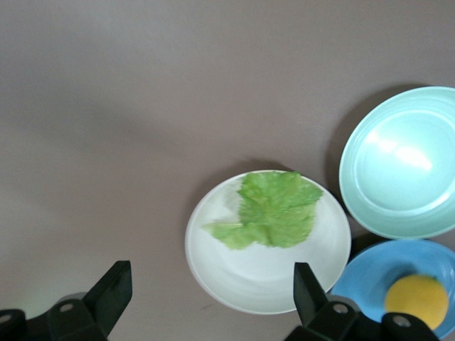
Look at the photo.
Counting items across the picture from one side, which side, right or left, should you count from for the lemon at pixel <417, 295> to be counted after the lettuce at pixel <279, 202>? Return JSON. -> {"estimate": "left"}
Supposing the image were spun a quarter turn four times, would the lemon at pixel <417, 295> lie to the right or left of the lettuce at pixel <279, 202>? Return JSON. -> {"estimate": "right"}
